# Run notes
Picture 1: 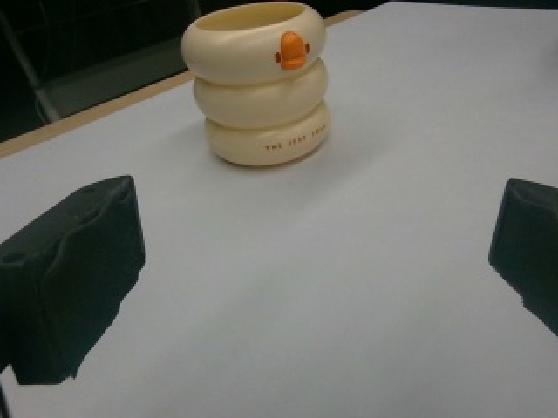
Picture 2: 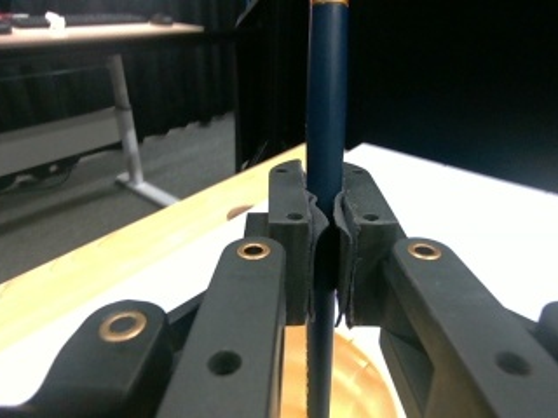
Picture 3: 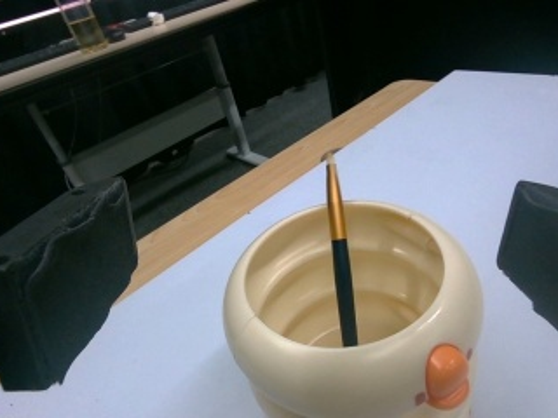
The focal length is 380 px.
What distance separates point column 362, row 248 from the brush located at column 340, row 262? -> 0.030 m
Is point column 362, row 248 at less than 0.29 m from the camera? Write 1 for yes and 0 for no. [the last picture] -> 1
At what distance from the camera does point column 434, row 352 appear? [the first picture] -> 0.160 m
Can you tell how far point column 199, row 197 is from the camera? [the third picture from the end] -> 0.272 m
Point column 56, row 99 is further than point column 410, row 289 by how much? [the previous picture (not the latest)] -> 1.521 m
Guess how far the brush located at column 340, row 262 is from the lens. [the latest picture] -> 0.166 m
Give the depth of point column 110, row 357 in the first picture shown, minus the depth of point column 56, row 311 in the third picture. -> 0.113 m
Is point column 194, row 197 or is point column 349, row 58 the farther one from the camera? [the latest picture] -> point column 194, row 197
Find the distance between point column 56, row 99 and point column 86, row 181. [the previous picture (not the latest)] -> 0.446 m
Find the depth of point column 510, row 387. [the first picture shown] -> 0.144 m
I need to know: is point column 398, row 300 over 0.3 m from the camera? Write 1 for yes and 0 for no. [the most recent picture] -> 0
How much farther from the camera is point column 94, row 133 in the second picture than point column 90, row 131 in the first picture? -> 1.269 m
